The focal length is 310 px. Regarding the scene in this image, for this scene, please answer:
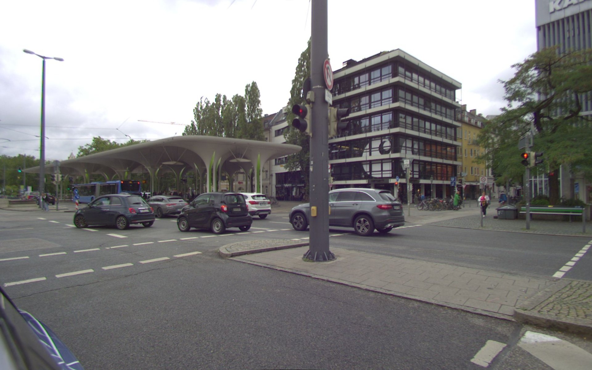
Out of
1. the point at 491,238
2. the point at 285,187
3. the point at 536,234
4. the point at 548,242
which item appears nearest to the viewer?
the point at 548,242

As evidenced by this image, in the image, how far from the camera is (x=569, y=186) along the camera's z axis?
83.0 ft

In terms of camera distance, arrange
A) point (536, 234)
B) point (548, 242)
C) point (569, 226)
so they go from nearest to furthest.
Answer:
point (548, 242)
point (536, 234)
point (569, 226)

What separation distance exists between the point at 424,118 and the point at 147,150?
41836 mm

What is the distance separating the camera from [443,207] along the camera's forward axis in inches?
1024

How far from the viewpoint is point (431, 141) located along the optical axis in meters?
50.4

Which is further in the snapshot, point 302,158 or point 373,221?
point 302,158

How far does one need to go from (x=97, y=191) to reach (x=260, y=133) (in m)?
34.0

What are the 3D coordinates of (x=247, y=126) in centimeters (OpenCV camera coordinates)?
(-945, -1199, 6626)

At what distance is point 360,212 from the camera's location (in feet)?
35.0

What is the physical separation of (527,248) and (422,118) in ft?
150

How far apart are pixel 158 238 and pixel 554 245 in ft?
40.7

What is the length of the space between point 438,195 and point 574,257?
59176 millimetres

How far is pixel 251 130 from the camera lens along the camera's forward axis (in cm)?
6520

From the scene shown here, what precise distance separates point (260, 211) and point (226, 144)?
1394 cm

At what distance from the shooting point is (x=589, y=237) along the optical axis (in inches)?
435

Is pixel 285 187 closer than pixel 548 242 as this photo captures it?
No

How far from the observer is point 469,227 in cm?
1441

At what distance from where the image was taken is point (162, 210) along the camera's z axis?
62.7 feet

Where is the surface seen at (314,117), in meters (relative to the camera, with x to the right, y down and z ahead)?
(0.48, -1.33, 6.35)

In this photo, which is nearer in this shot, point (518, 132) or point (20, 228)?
point (20, 228)

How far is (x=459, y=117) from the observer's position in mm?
61902

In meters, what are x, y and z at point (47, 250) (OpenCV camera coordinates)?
(-6.69, 1.77, 8.46)
